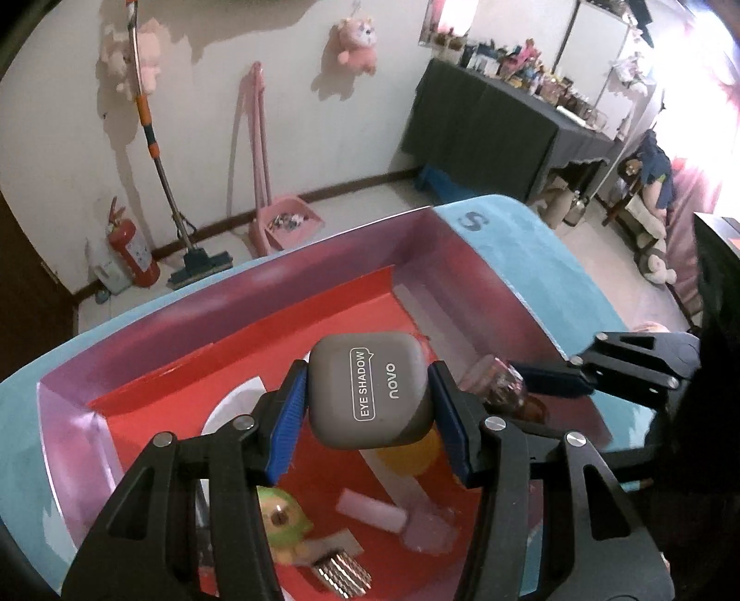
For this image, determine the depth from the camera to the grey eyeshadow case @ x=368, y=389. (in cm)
10.3 centimetres.
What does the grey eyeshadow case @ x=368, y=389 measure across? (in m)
Around 0.046 metres across.
